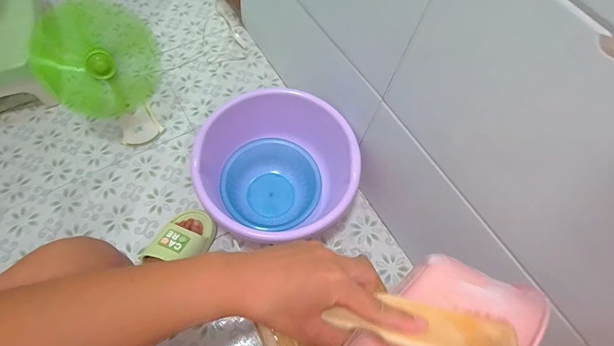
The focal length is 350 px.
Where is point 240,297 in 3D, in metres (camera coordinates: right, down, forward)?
(-0.050, 0.091, 0.256)

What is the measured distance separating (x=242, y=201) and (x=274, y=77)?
1.338ft

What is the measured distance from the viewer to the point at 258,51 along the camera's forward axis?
42.34 inches

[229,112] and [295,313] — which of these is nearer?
[295,313]

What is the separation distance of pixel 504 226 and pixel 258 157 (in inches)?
21.45

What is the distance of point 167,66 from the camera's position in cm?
100.7

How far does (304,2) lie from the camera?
1.103 meters

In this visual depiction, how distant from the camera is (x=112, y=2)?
1085mm

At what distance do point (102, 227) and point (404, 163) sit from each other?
73.4 centimetres

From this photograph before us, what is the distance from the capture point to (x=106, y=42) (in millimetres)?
1003

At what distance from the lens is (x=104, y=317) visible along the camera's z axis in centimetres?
24.2

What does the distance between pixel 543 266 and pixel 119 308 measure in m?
0.531

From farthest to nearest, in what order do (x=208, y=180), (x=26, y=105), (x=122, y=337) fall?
(x=26, y=105) > (x=208, y=180) > (x=122, y=337)

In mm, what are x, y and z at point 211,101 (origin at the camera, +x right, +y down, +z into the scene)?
(-277, -205, 975)

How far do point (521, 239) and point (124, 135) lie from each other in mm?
891

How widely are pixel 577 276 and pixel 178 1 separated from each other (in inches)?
48.88

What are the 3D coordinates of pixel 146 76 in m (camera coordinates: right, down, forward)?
(-0.477, -0.286, 0.989)

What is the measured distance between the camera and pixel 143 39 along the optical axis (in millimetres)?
1062

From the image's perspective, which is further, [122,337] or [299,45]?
[299,45]

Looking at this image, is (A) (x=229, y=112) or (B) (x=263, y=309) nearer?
(B) (x=263, y=309)

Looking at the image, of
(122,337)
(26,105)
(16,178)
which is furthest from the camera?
(26,105)

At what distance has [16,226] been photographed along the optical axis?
2.597 ft

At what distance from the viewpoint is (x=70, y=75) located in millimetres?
954
